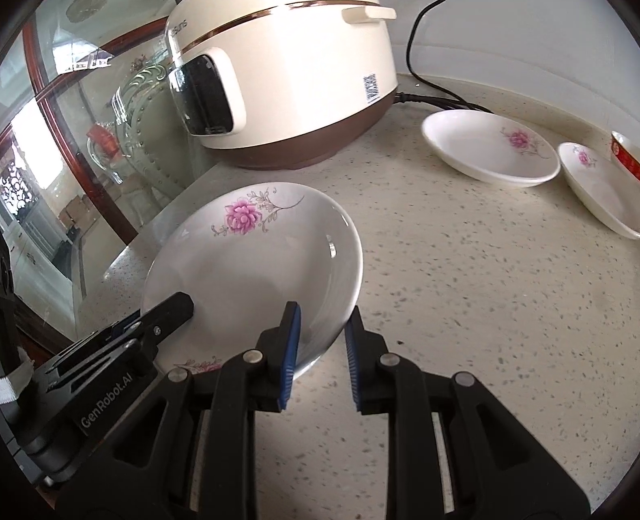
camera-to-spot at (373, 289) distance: 6 inches
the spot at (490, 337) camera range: 4 inches
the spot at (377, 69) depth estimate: 8 inches
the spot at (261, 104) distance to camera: 7 inches
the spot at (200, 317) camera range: 6 inches
